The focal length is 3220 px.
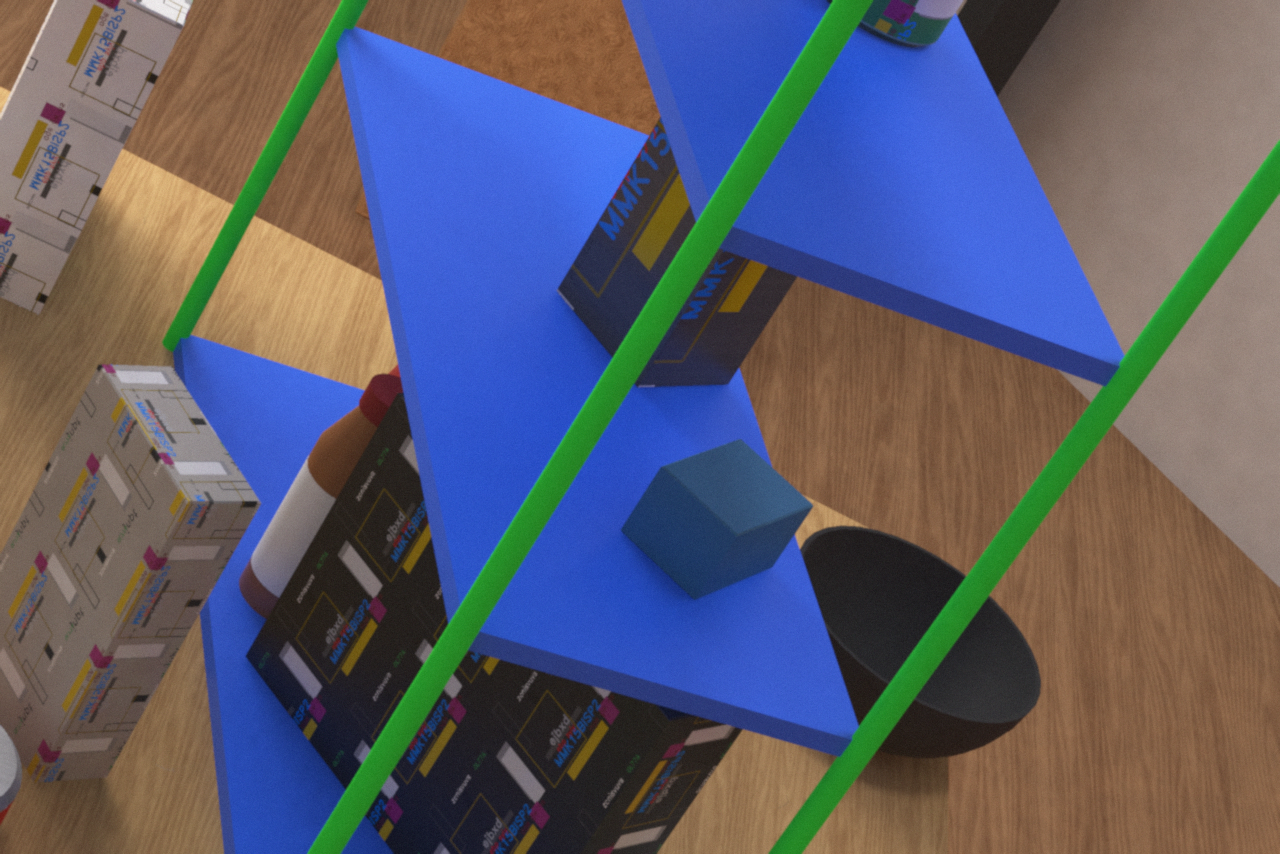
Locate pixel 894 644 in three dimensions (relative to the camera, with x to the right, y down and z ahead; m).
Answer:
(0.147, 0.126, 1.863)

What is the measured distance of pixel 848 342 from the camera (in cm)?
426.3

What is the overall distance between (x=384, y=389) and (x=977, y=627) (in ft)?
1.518

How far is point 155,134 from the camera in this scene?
379.0 centimetres

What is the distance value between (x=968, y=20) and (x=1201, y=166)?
1.298ft

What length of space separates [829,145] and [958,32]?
7.79 inches

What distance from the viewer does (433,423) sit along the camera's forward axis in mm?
1398

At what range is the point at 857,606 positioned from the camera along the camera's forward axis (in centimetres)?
185.9

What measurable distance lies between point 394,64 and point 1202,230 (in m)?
2.846

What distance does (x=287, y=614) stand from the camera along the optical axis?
1539mm

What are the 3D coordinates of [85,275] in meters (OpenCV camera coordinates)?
(-0.306, -0.084, 1.777)

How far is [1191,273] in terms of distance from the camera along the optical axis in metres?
1.241

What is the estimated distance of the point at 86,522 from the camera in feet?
4.609

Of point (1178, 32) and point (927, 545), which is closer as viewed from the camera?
point (927, 545)

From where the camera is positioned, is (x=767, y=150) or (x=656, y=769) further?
(x=656, y=769)

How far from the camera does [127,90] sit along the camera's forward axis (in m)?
1.652

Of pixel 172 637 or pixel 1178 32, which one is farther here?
pixel 1178 32
